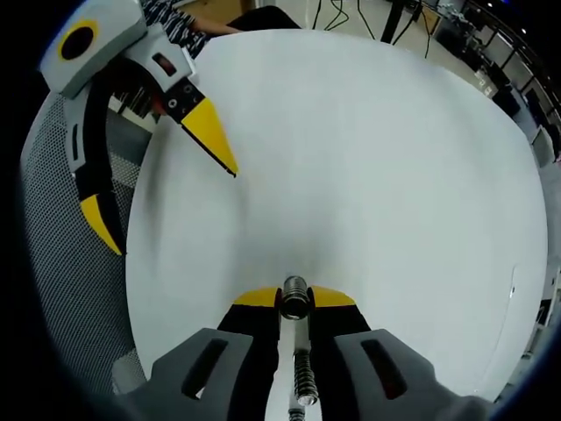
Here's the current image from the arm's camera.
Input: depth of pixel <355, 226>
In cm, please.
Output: 14.3 cm.
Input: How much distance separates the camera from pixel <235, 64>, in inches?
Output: 8.0 in.
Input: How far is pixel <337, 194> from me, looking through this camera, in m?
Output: 0.150 m.
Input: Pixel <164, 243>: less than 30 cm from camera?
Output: Yes.
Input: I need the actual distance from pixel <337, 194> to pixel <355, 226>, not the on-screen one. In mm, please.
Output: 30 mm.
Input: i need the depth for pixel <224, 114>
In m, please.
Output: 0.176 m.
